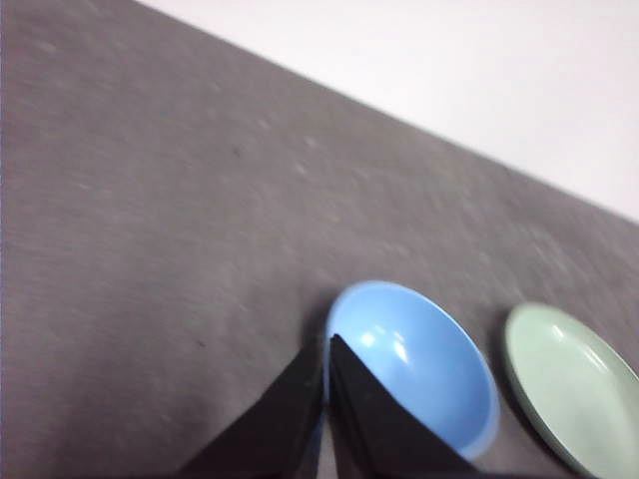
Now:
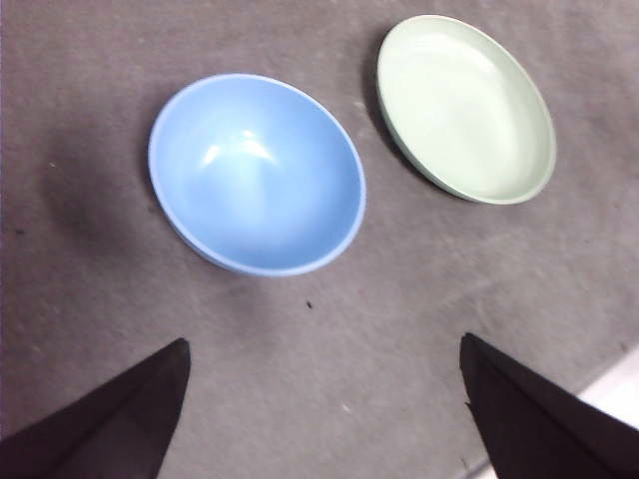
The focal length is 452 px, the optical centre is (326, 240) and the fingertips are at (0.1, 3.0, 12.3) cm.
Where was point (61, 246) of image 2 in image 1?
[225, 367]
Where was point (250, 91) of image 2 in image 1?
[412, 305]
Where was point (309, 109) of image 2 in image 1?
[459, 338]
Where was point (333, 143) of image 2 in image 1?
[473, 372]
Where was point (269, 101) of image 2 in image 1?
[425, 319]
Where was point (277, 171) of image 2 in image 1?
[413, 376]
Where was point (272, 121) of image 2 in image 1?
[422, 336]
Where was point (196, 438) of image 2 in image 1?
out of view
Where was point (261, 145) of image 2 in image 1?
[405, 350]
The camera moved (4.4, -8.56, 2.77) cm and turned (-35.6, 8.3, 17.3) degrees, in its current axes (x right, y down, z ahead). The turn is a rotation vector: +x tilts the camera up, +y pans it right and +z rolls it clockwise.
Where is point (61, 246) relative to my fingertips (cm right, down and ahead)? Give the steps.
Match in image 1: (225, 367)
Lens distortion: small
With the camera's turn undone = (225, 367) rotated by (35.6, -8.3, -17.3) degrees = (153, 117)
Shift in y = 117 - 246 = -129 px
Pixels from centre = 117 - 240 = -123 px
Depth = (focal length × move down - pixels from centre × move ahead) / shift = (452 × (-8.56) - (-123) × 2.77) / (-129) = (-3869.12 - (-340.71)) / (-129) = -3528.41 / (-129) = 27.4 cm
Right of the camera = (x - centre x) × depth / focal length = (61 - 326) × 27.4 / 452 = -16.1 cm
Down from the camera = (y - centre y) × depth / focal length = (246 - 240) × 27.4 / 452 = 0.4 cm
From the fingertips = (right, down, depth) - fingertips = (-16.1, 0.4, 27.4) - (0.1, 3.0, 12.3) = (-16.2, -2.6, 15.1) cm
If I closed now, would that point be between the fingertips? no
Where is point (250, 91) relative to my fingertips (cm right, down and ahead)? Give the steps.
Match in image 1: (412, 305)
Lens distortion: small
With the camera's turn undone = (412, 305) rotated by (35.6, -8.3, -17.3) degrees = (321, -12)
Shift in y = -12 - 91 = -103 px
Pixels from centre = -12 - 240 = -252 px
Depth = (focal length × move down - pixels from centre × move ahead) / shift = (452 × (-8.56) - (-252) × 2.77) / (-103) = (-3869.12 - (-698.04)) / (-103) = -3171.08 / (-103) = 30.8 cm
Right of the camera = (x - centre x) × depth / focal length = (250 - 326) × 30.8 / 452 = -5.2 cm
Down from the camera = (y - centre y) × depth / focal length = (91 - 240) × 30.8 / 452 = -10.2 cm
From the fingertips = (right, down, depth) - fingertips = (-5.2, -10.2, 30.8) - (0.1, 3.0, 12.3) = (-5.3, -13.2, 18.5) cm
If I closed now, would that point be between the fingertips? no
